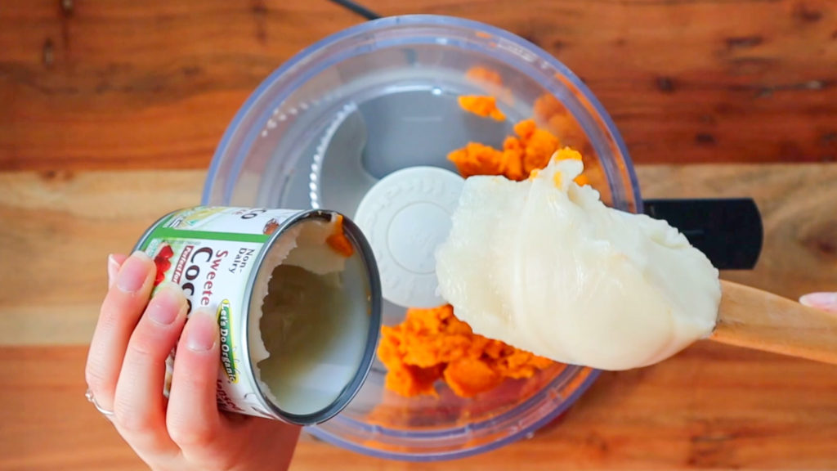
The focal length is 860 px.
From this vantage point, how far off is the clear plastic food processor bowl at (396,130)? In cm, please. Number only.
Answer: 41
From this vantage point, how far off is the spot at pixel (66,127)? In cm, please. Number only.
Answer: 38
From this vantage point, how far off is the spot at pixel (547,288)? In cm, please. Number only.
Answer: 27
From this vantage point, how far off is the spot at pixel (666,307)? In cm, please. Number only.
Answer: 26
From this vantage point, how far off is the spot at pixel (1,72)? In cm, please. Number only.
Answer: 38
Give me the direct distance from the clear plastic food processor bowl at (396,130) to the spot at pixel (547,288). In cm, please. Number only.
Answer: 16
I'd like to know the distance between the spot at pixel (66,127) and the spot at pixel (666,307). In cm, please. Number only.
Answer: 27
